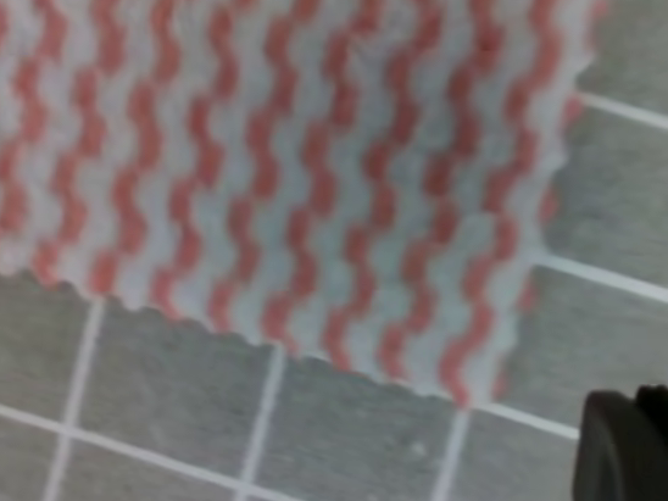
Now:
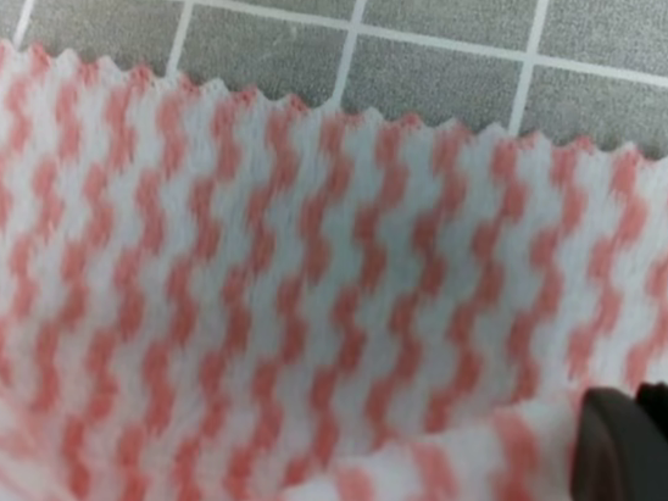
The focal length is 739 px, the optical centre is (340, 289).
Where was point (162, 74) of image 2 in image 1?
out of view
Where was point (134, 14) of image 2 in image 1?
out of view
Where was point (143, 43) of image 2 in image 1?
out of view
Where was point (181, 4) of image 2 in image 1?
out of view
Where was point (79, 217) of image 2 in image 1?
out of view
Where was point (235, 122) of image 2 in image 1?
out of view
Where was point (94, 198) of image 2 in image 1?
out of view
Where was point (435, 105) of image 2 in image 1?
out of view
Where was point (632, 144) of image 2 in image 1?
out of view
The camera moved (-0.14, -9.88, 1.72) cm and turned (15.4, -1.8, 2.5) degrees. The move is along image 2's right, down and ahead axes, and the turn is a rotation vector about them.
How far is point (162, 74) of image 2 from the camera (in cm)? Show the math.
Match in image 1: out of view, so can't triangulate
Depth by eye: about 21.3 cm
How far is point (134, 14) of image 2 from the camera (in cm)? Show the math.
Match in image 1: out of view, so can't triangulate
Depth by eye: about 21.6 cm
